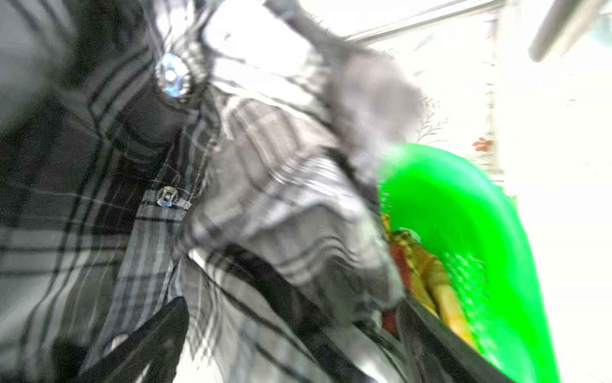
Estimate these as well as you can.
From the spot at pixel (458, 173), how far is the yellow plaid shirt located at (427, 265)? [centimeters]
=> 9.2 centimeters
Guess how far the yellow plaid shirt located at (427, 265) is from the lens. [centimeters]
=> 18.4 centimeters
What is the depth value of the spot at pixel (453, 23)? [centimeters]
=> 23.2 centimeters
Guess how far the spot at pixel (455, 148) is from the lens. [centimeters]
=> 21.0 centimeters
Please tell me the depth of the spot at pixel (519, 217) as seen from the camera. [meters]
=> 0.109 meters
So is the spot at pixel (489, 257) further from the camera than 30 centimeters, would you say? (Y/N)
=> N
